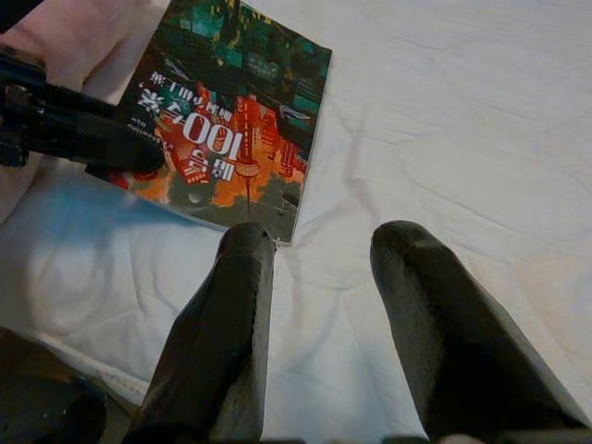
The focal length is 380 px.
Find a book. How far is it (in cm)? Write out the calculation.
Position in the image: (225, 90)
Endpoints: (131, 79), (312, 145)
Span in the image = √((312 − 131)² + (145 − 79)²) = 193 px
Actual span ≈ 13.9 cm
Distance = focal length × actual span / span in the image = 380 × 13.9 / 193 = 27.4 cm
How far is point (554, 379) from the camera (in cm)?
6.2
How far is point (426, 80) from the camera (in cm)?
33.3
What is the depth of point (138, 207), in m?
0.276
